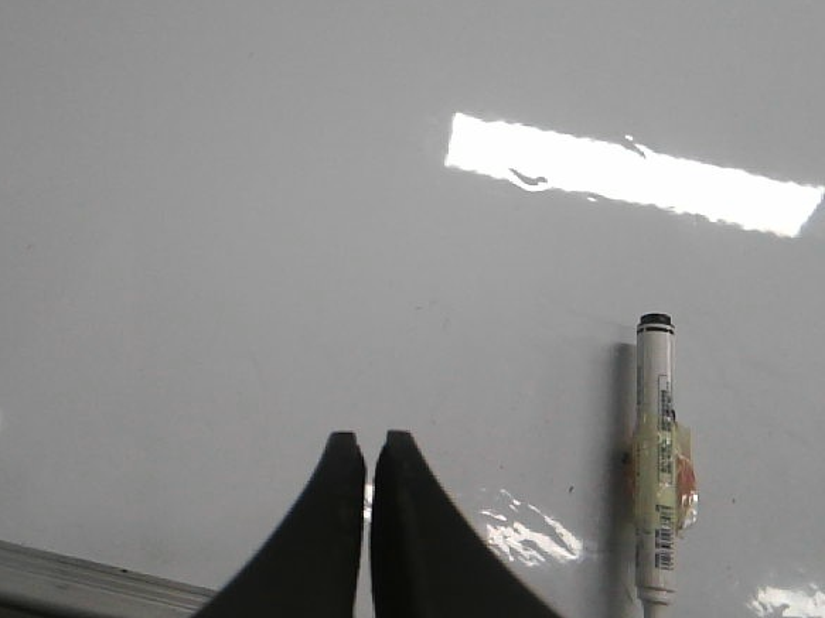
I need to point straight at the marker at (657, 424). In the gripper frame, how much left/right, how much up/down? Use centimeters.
right: 12.1; down: 8.5
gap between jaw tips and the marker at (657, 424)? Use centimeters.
21.4
